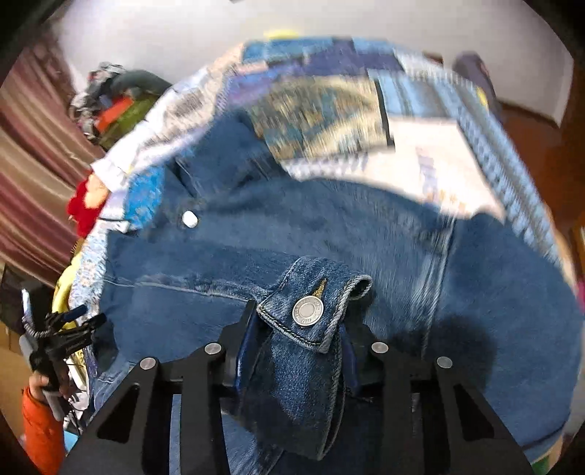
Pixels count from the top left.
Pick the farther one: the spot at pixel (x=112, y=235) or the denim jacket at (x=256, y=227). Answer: the spot at pixel (x=112, y=235)
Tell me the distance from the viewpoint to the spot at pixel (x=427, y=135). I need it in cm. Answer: 19.0 centimetres
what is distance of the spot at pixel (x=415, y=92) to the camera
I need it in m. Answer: 0.224 metres
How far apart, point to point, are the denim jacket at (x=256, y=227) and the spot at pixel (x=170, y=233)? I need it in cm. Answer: 15.6 centimetres
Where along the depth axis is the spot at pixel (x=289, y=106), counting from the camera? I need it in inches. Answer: 9.6 inches
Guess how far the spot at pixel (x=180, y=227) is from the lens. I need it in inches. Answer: 10.5 inches
